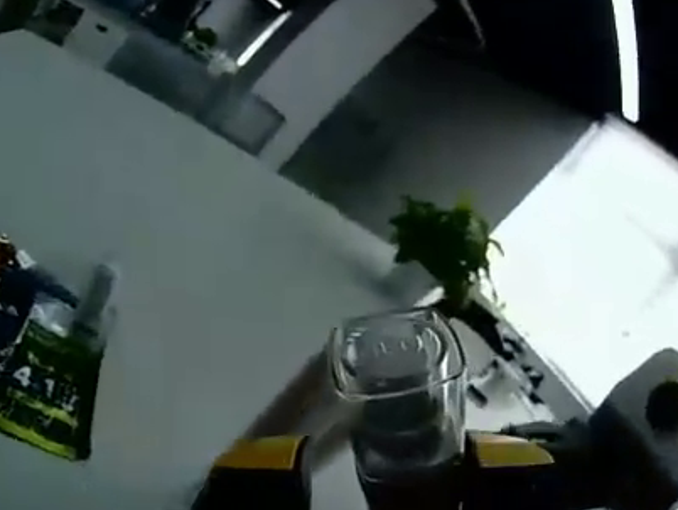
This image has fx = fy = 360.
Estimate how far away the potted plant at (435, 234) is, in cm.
109.0
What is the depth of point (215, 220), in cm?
55.7
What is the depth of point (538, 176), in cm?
226.2
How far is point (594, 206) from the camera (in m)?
2.038
